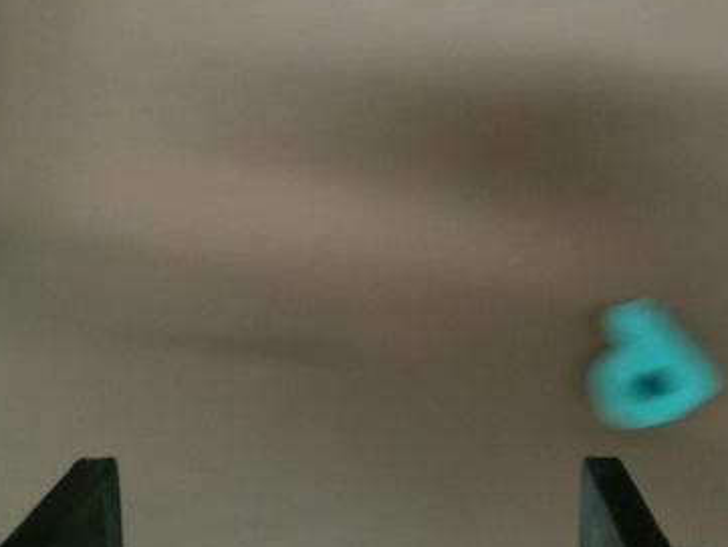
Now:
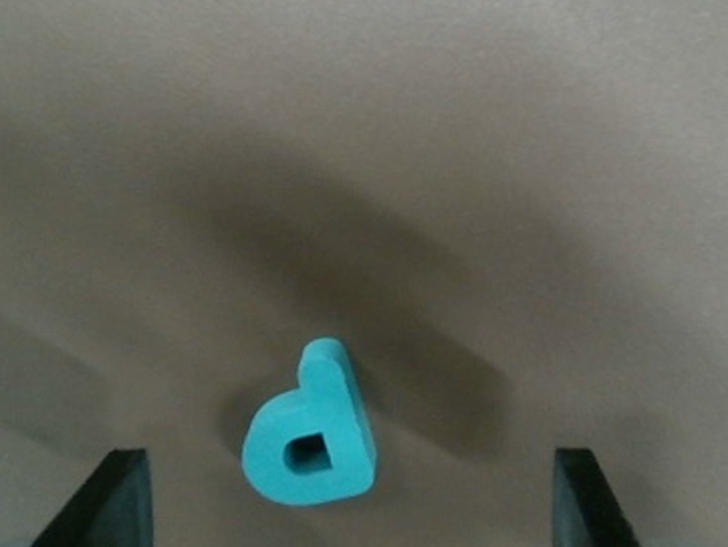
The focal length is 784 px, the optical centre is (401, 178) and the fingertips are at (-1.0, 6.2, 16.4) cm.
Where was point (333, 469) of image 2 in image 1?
[683, 389]
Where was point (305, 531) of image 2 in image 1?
[683, 439]
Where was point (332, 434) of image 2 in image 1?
[669, 367]
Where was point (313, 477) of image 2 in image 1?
[667, 399]
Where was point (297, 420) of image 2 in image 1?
[628, 367]
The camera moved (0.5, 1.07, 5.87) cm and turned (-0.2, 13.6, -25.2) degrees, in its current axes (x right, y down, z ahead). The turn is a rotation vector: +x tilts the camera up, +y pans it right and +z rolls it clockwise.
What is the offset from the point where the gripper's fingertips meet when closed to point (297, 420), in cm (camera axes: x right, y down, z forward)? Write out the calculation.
Same point in image 1: (628, 367)
Lens distortion: small
Without the rotation = (628, 367) rotated by (0.2, -13.6, 25.2) degrees = (344, 396)
Shift in x = 344 − 297 = 47 px
Pixels from centre = 344 − 401 = -57 px
Depth = (focal length × move right − pixels from centre × move ahead) ÷ shift = (784 × 0.5 − (-57) × 5.87) ÷ 47 = (392 − (-334.59)) ÷ 47 = 726.59 ÷ 47 = 15.5 cm
Right of the camera = (x − centre x) × depth ÷ focal length = (297 − 401) × 15.5 ÷ 784 = -2.1 cm
Down from the camera = (y − centre y) × depth ÷ focal length = (420 − 178) × 15.5 ÷ 784 = 4.8 cm
Offset = (right, down, depth) − fingertips = (-2.1, 4.8, 15.5) − (-1.0, 6.2, 16.4) = (-1.1, -1.4, -0.9) cm
Between the fingers? maybe
